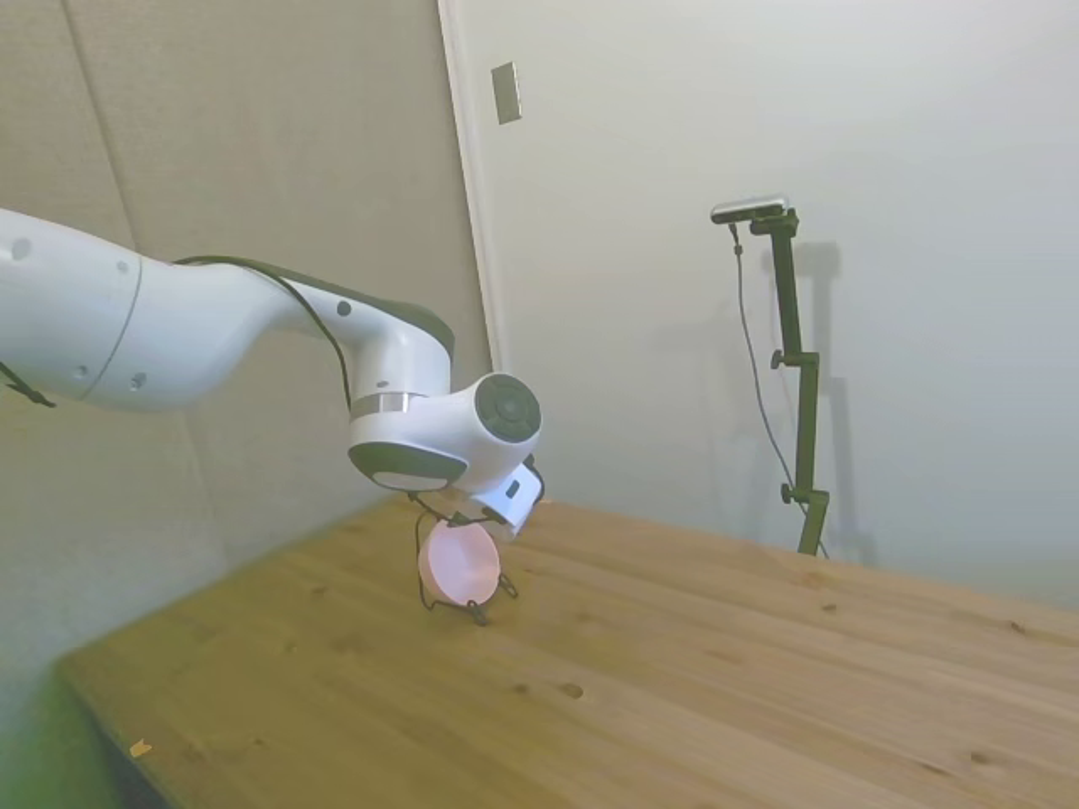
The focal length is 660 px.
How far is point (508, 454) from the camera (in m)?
0.611
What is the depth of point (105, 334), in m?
0.414
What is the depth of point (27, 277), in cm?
38.7
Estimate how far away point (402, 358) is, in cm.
62.3
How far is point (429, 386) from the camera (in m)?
0.624
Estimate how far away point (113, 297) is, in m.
0.416
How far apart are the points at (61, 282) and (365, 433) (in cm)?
25.8
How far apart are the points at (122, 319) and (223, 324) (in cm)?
6.9
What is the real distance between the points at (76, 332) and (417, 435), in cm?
26.7
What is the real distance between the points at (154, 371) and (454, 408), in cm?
24.0
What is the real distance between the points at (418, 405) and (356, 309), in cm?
10.5
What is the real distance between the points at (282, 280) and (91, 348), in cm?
16.7
